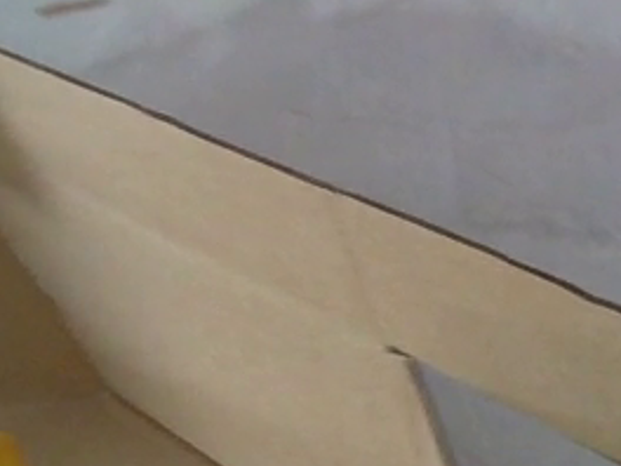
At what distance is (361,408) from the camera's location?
8.35 inches

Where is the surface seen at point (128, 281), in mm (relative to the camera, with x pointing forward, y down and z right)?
(250, 12, -47)

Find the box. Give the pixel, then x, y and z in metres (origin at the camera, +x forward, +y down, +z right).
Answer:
(222, 295), at (0.217, 0.014, -0.020)

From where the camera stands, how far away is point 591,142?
12.91 inches

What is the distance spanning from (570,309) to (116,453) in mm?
247

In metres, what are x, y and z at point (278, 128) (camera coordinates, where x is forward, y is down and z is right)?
(0.384, -0.044, -0.013)

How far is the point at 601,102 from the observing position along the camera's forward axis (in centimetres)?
33.2

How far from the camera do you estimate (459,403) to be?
0.310m

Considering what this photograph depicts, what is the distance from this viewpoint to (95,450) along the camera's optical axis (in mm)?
350

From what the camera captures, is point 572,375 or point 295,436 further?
point 295,436

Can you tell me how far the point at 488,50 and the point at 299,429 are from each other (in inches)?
7.15

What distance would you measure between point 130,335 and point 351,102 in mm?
142

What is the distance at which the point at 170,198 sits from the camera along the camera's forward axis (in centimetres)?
19.5

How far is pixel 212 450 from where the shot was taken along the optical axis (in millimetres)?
320

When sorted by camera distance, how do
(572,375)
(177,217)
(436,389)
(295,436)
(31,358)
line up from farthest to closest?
1. (31,358)
2. (436,389)
3. (295,436)
4. (177,217)
5. (572,375)

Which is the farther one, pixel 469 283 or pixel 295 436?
pixel 295 436

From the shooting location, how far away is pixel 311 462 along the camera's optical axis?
262mm
